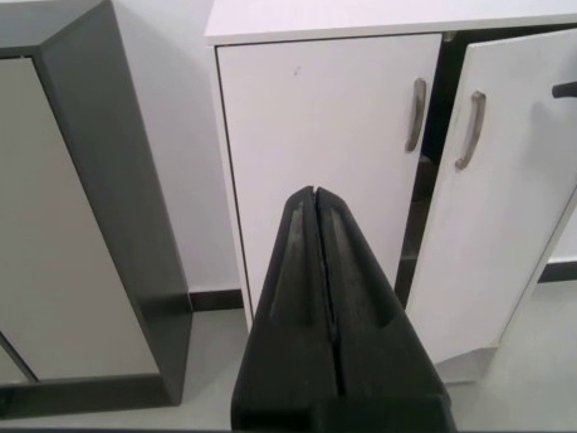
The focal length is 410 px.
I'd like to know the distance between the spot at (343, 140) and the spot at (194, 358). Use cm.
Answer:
Best guess: 80.4 centimeters.
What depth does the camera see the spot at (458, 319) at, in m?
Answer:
Its depth is about 0.833 meters.
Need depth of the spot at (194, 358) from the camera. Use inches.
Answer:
Looks like 44.4 inches.
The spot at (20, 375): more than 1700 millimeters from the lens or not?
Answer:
no
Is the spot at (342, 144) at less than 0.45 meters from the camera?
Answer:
no
